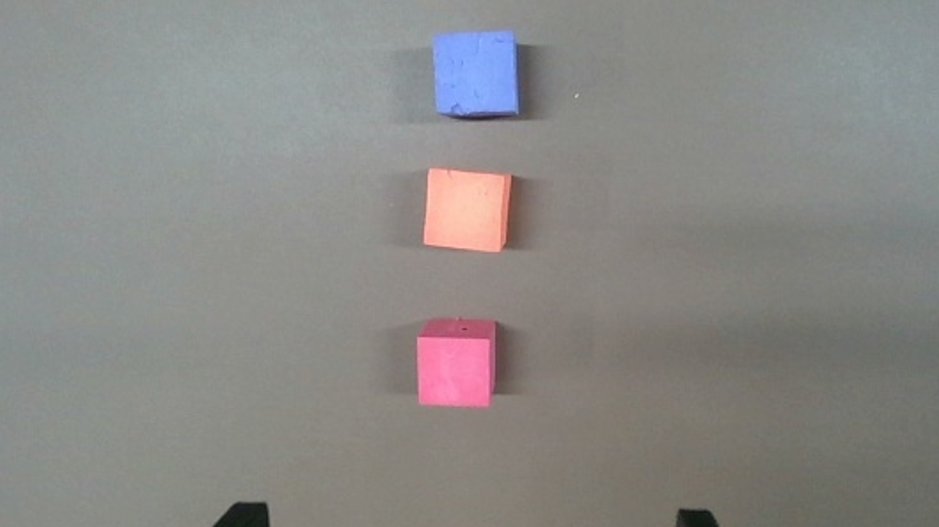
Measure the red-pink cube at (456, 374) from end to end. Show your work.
True size ≈ 7.4 cm
Edges: (456, 320), (456, 407)
Size in pixels = 407 − 320 = 87 px
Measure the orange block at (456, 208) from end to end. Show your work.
True size ≈ 6.5 cm
Edges: (426, 206), (509, 214)
Size in pixels = √((509 − 426)² + (214 − 206)²) = 83 px
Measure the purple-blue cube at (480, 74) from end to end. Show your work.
True size ≈ 6.5 cm
Edges: (434, 76), (519, 73)
Size in pixels = √((519 − 434)² + (76 − 73)²) = 85 px
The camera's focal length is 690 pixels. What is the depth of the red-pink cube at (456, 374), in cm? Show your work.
Distance from the camera = focal length × true size ÷ size in pixels = 690 × 7.4 ÷ 87 = 58.7 cm
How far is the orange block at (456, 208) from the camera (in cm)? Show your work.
Distance from the camera = focal length × true size ÷ size in pixels = 690 × 6.5 ÷ 83 = 54.0 cm
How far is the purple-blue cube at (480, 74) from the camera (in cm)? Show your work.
Distance from the camera = focal length × true size ÷ size in pixels = 690 × 6.5 ÷ 85 = 52.8 cm
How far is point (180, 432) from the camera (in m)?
0.655
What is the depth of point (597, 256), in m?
0.603
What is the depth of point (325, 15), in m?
0.573
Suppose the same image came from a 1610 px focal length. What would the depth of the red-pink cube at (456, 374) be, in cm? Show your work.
Distance from the camera = focal length × true size ÷ size in pixels = 1610 × 7.4 ÷ 87 = 136.9 cm
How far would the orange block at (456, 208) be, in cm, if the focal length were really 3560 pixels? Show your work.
Distance from the camera = focal length × true size ÷ size in pixels = 3560 × 6.5 ÷ 83 = 278.8 cm
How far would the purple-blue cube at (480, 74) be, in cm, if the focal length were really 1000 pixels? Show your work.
Distance from the camera = focal length × true size ÷ size in pixels = 1000 × 6.5 ÷ 85 = 76.5 cm
